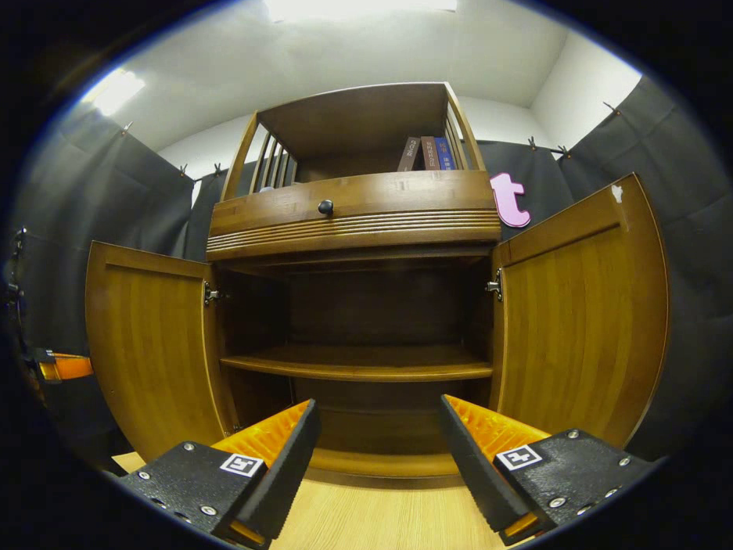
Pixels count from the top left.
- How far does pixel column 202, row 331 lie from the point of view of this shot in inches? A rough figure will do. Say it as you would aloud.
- Seventeen inches.
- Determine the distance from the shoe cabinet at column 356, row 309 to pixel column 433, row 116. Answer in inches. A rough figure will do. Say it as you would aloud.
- Thirty-one inches.
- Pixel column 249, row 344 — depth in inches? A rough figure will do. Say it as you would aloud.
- Twenty-four inches.
